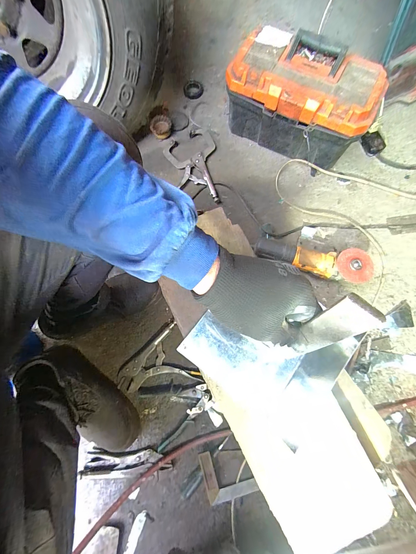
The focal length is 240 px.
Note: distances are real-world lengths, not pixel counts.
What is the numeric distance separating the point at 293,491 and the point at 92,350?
540 mm

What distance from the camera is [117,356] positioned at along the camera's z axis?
0.634 meters

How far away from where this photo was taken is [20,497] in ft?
0.980

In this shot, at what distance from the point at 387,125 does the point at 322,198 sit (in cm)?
37.4

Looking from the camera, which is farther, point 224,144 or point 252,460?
point 224,144

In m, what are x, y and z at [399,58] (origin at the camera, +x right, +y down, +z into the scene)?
(0.563, -0.642, 0.700)

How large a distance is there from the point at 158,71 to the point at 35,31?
27.5 centimetres

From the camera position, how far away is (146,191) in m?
0.213

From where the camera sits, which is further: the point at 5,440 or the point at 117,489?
the point at 117,489

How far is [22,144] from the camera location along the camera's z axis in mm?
172

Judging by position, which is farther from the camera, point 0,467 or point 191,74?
point 191,74

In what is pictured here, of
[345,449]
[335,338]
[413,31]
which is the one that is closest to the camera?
[335,338]

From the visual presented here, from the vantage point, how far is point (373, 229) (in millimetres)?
702

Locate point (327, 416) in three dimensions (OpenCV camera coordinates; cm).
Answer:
(16.5, 19.4, 33.0)

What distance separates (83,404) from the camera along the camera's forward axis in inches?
20.24

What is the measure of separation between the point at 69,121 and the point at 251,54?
66.5cm

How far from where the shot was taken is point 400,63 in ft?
2.328

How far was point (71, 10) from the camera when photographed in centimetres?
47.6

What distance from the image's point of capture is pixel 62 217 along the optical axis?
0.209m

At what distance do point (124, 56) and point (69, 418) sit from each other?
804 millimetres

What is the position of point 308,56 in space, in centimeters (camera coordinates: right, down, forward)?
(26.0, -57.2, 61.7)

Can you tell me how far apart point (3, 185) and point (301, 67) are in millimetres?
749

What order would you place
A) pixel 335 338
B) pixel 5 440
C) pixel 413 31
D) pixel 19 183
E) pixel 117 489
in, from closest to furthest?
pixel 19 183 → pixel 335 338 → pixel 5 440 → pixel 117 489 → pixel 413 31
